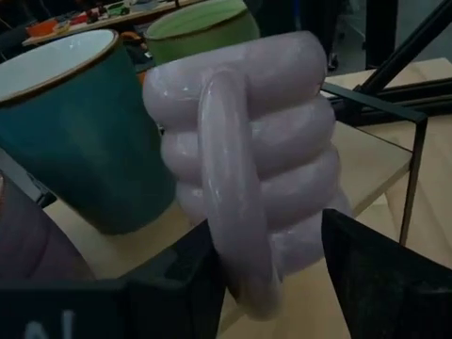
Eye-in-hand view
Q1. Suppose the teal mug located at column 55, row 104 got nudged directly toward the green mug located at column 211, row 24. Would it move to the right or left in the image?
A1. Right

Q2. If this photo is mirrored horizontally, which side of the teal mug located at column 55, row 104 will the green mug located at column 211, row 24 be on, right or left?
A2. Left

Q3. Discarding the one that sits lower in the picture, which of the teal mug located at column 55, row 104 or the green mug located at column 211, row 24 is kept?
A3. The green mug

